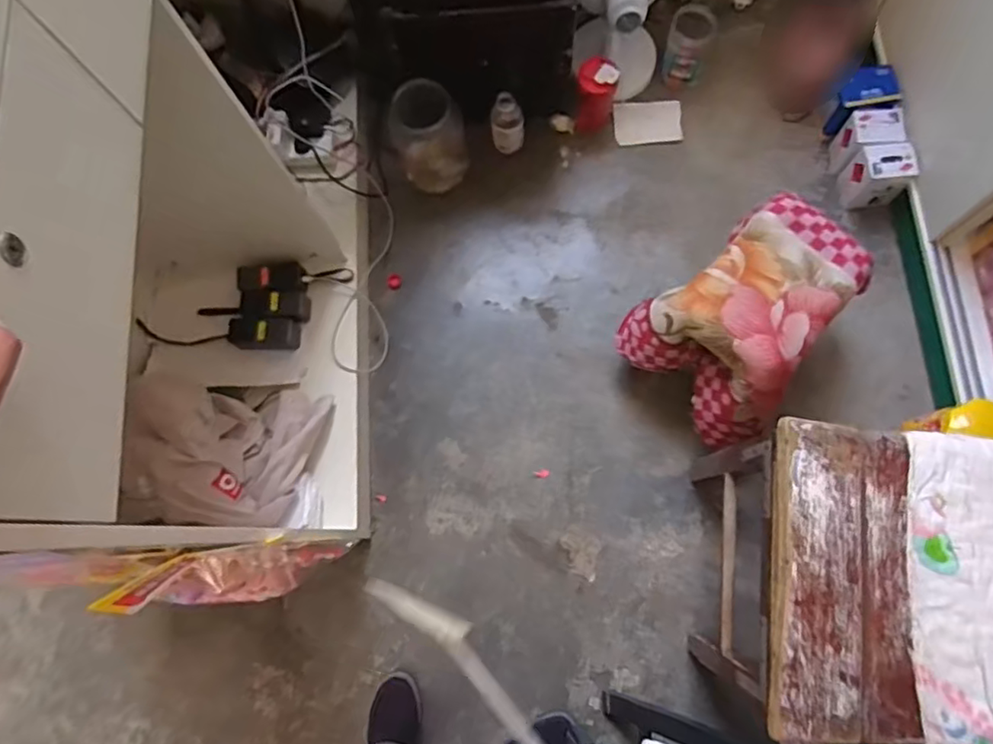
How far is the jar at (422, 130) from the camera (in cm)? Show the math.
Edges: (409, 80), (446, 192)
Real size ≈ 26.6 cm
Size in pixels = sqrt((446 - 409)^2 + (192 - 80)^2) = 118 px
Focal length ≈ 600 px
Depth = focal length * real size / size in pixels = 600 * 26.6 / 118 = 135.3 cm
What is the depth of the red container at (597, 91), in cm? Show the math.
Edges: (596, 57), (594, 133)
Real size ≈ 17.9 cm
Size in pixels = sqrt((596 - 594)^2 + (133 - 57)^2) = 76 px
Depth = focal length * real size / size in pixels = 600 * 17.9 / 76 = 141.3 cm
